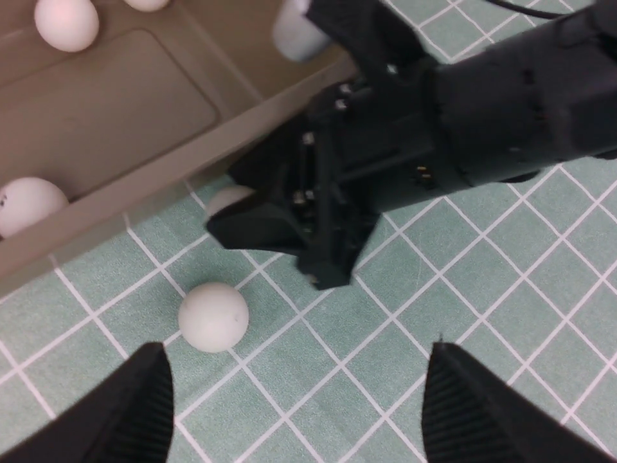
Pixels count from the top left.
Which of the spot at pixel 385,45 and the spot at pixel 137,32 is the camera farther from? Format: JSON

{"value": "spot at pixel 137,32"}

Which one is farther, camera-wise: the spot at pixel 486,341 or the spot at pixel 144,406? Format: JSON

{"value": "spot at pixel 486,341"}

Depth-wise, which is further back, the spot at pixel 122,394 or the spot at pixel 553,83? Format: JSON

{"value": "spot at pixel 553,83"}

